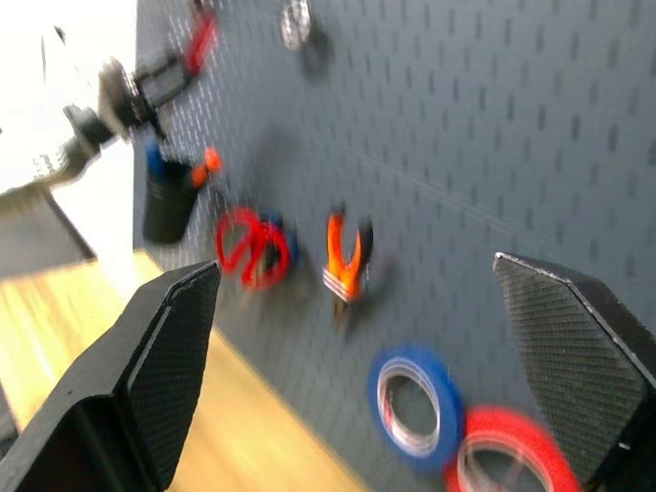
Can you tell how much farther the camera is from point (x=495, y=239) than from point (x=569, y=405)?
A) 25.8 cm
B) 13.8 cm
A) 25.8 cm
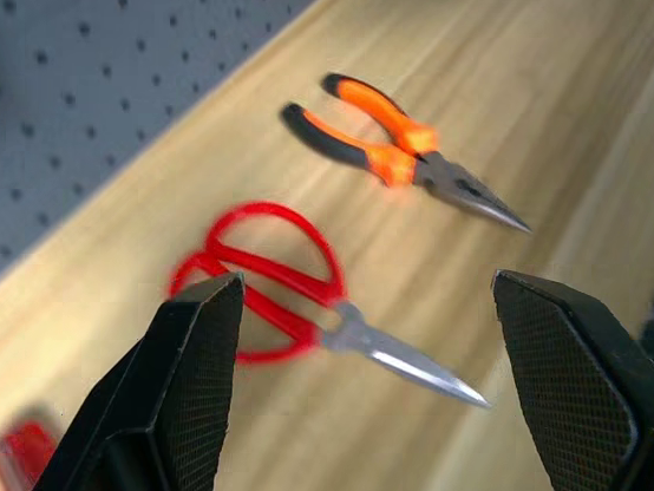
Can you tell how much farther the camera is from point (x=626, y=165) than from point (x=280, y=439)?
A) 14.4 cm
B) 3.1 cm
C) 6.7 cm
C) 6.7 cm
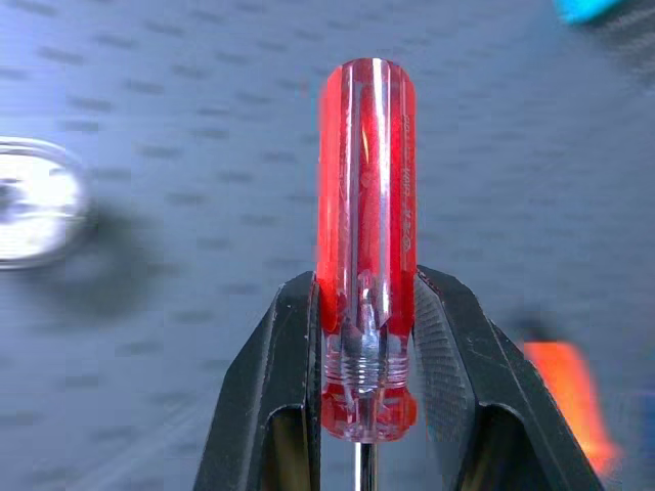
Can you tell how much farther the camera is from point (x=333, y=288) than from point (x=514, y=378), in centimetres?
3.2 cm.
